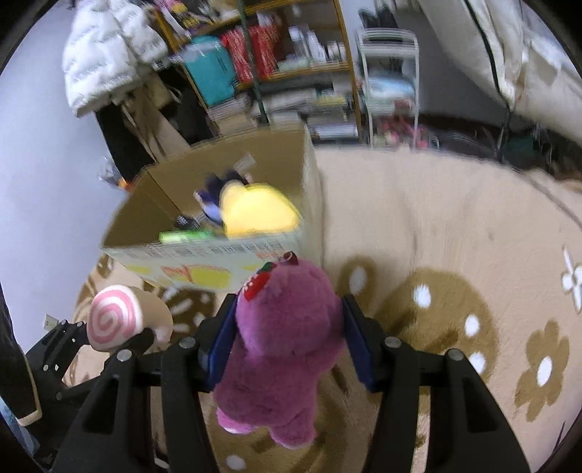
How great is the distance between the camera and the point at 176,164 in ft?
0.886

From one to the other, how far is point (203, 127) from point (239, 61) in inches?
17.87

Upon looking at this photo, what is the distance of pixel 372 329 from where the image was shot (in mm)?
83

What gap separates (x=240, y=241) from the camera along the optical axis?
6.19 inches

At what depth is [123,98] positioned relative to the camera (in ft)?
2.084

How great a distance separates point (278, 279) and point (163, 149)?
1194 mm

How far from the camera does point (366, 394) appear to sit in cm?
16.2

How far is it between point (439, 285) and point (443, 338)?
0.055 m

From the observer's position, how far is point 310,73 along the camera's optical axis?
72.1cm

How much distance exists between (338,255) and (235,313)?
0.168 m

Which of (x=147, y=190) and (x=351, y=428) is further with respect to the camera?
(x=147, y=190)

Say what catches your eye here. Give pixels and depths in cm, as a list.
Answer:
- swirl plush (112, 317): 12.5 cm

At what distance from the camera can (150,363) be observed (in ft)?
0.209

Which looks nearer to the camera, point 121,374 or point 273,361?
point 121,374

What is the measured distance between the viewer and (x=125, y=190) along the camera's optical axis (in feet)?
3.474

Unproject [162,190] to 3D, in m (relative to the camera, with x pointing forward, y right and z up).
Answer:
(0.311, -0.203, 0.082)

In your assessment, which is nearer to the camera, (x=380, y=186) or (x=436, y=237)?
(x=436, y=237)

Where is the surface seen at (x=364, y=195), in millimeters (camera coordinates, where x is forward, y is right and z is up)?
(287, 100, 63)
